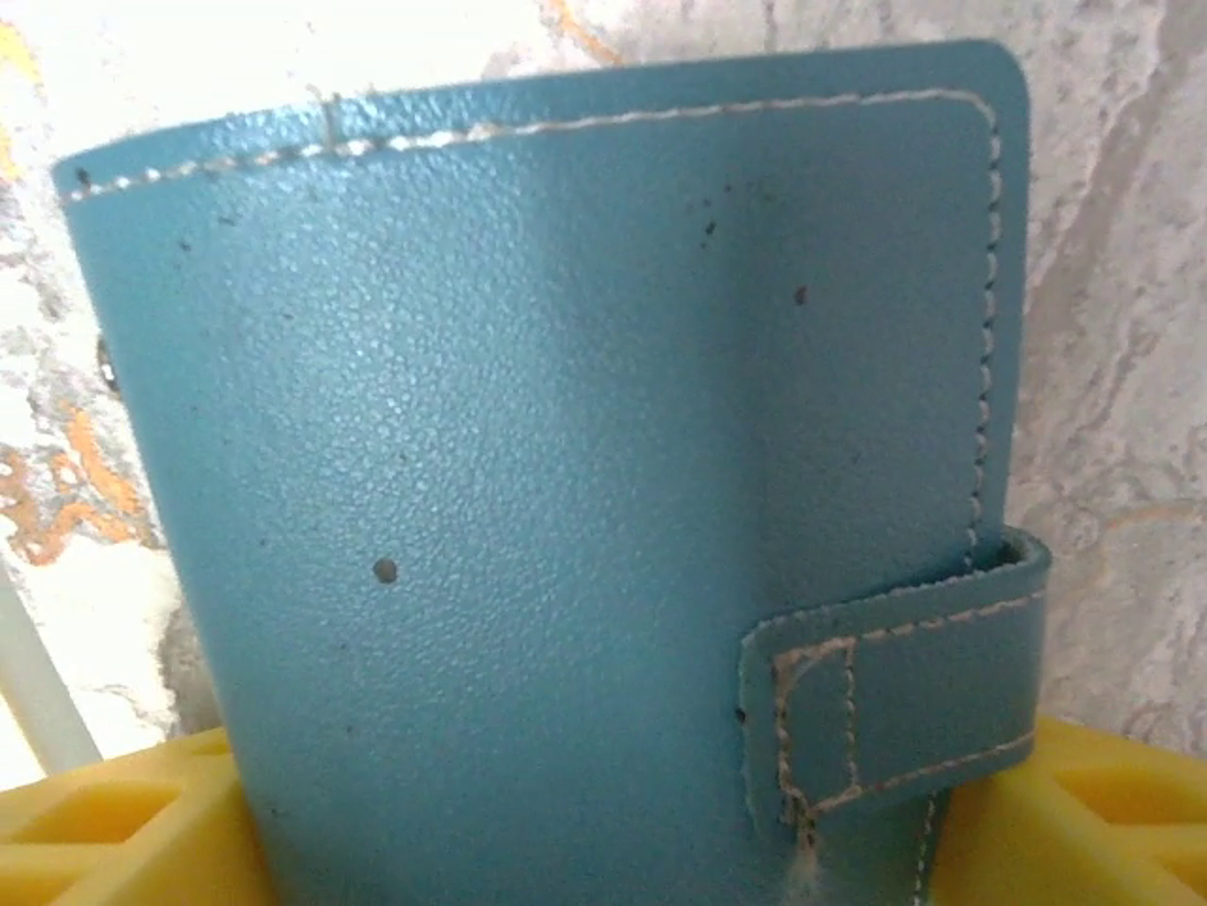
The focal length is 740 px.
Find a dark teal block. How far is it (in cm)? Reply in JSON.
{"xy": [568, 474], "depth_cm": 4.9}
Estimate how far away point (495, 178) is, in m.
0.044
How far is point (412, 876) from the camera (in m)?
0.058
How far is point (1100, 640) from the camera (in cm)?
8.8
